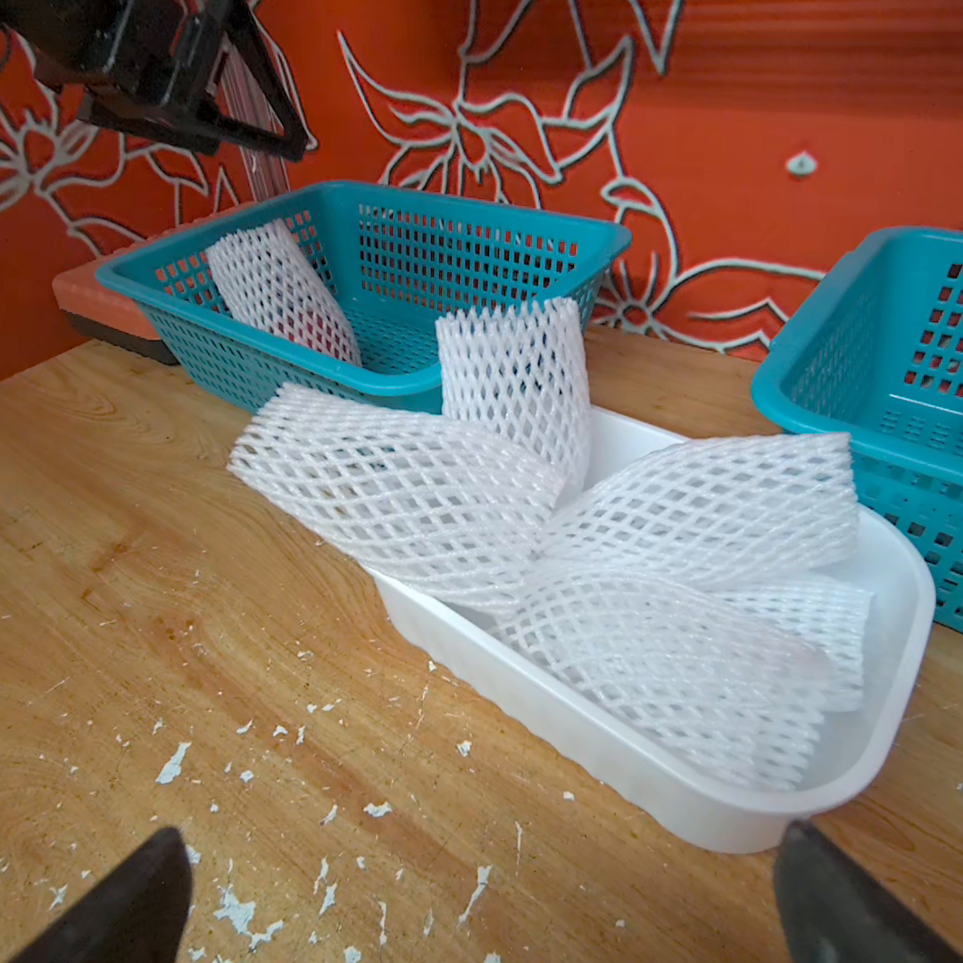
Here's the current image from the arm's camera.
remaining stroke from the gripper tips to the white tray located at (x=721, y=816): 76 mm.
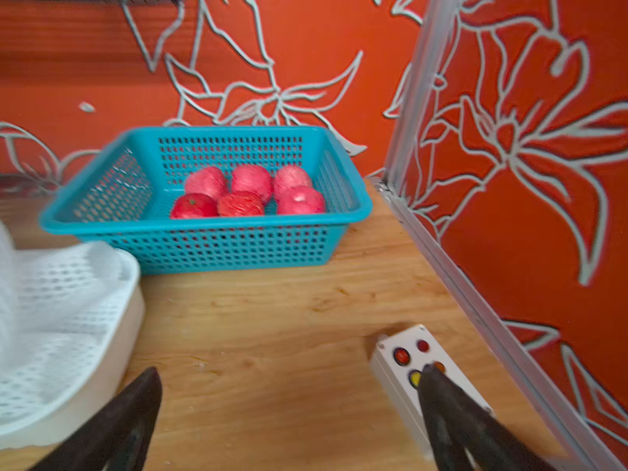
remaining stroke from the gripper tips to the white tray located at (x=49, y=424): 46 mm.
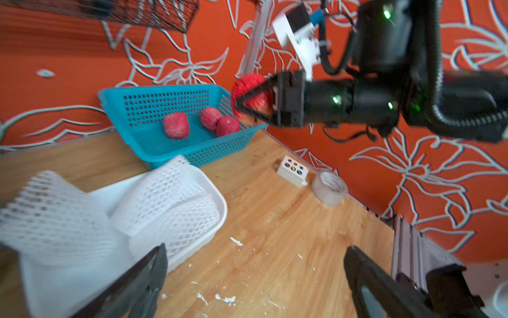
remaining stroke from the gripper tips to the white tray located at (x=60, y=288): 69 mm.
